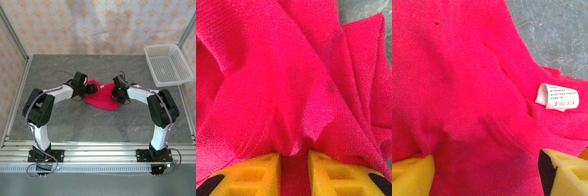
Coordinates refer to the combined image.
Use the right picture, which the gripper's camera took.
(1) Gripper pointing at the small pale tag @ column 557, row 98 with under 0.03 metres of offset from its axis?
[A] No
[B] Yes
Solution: A
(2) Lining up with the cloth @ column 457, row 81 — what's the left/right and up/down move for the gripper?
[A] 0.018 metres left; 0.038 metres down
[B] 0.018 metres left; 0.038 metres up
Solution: B
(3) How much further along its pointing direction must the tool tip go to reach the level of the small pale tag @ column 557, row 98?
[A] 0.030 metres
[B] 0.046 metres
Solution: B
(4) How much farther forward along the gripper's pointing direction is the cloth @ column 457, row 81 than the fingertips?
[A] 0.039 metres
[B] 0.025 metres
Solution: B
